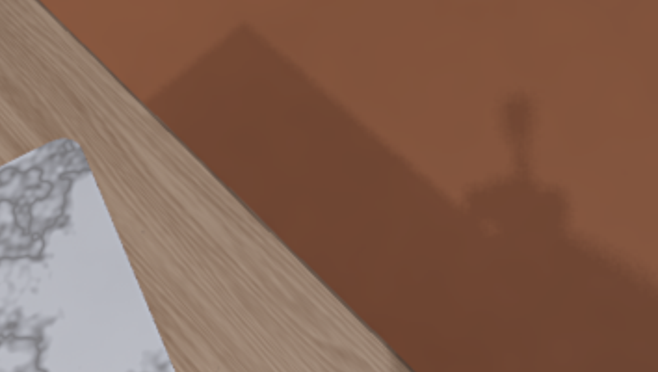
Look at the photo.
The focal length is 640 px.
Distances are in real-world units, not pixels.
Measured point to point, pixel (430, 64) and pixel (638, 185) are 1.6 feet apart.
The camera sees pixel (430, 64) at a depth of 4.3 feet.
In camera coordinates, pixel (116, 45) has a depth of 5.0 feet.
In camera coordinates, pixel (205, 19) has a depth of 4.9 feet.
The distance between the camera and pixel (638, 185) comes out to 3.6 feet.
